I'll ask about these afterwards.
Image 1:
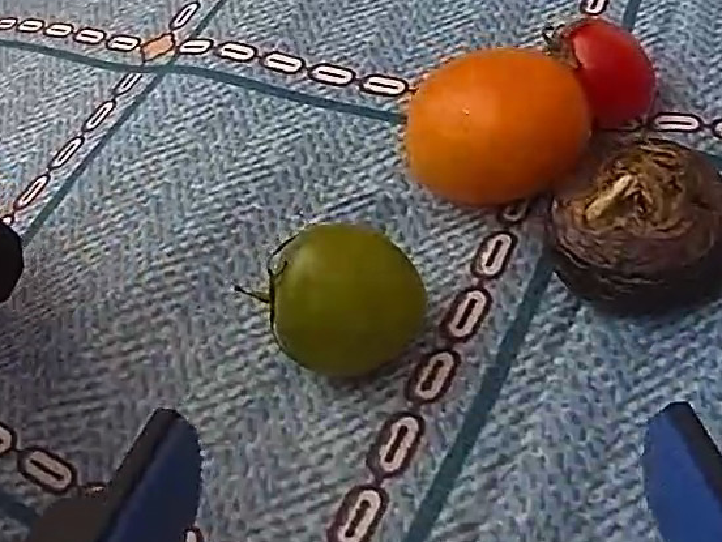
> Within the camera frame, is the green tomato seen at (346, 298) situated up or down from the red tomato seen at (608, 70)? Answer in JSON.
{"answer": "down"}
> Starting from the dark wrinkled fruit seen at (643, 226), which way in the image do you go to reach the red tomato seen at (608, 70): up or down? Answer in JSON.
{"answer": "up"}
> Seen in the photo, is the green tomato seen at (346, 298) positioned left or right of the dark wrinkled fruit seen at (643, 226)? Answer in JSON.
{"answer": "left"}
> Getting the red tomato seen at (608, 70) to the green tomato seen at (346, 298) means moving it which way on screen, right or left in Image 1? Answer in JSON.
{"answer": "left"}
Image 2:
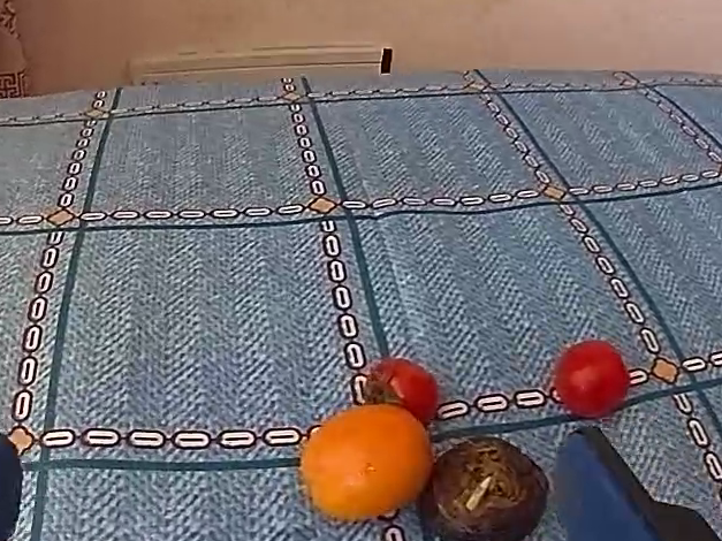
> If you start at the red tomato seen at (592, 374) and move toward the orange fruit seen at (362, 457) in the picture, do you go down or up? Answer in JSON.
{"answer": "down"}
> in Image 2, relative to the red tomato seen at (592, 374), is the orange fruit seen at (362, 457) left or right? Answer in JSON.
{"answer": "left"}
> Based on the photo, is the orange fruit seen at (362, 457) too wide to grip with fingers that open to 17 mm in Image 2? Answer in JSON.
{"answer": true}
